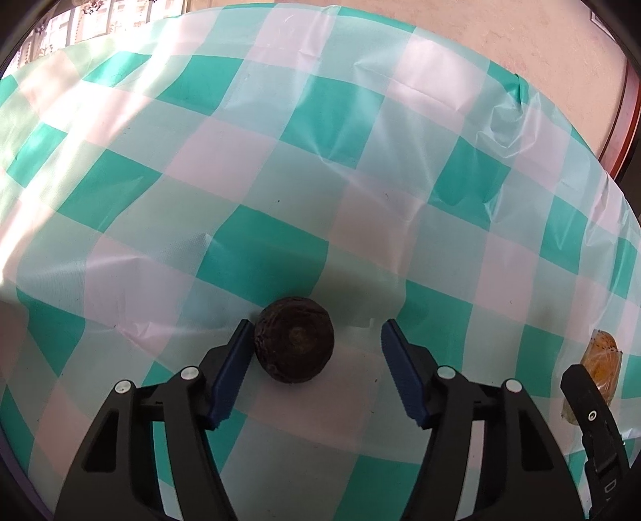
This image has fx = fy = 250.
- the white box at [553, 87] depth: Not in this picture.
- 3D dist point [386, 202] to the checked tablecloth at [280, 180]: 7 cm.
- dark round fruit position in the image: [294, 345]
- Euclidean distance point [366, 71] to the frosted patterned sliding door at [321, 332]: Frosted patterned sliding door not found.
